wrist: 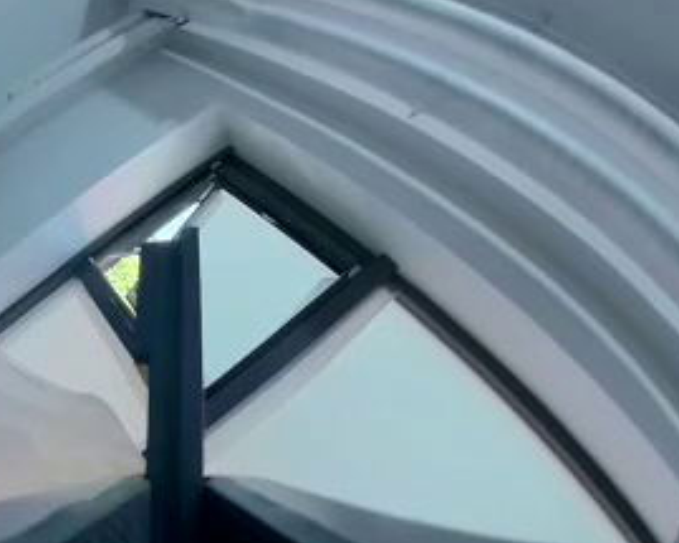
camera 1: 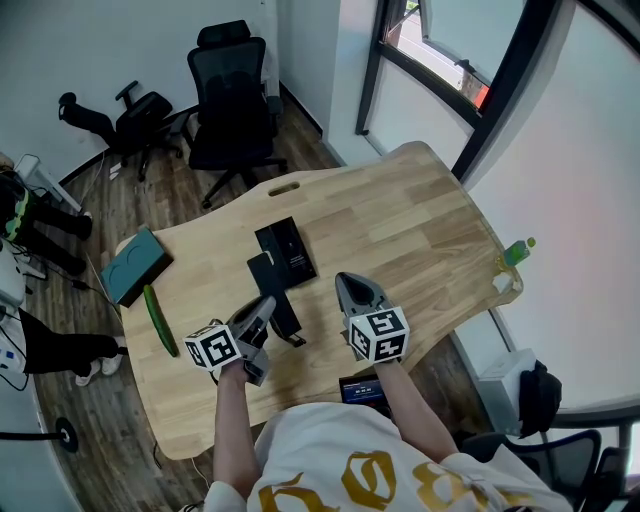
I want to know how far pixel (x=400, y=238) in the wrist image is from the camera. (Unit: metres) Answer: 1.31 m
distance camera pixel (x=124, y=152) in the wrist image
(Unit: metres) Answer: 1.29 m
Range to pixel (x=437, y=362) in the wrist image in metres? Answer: 1.34 m
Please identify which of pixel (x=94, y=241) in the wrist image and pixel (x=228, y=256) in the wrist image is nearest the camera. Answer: Pixel (x=94, y=241) in the wrist image
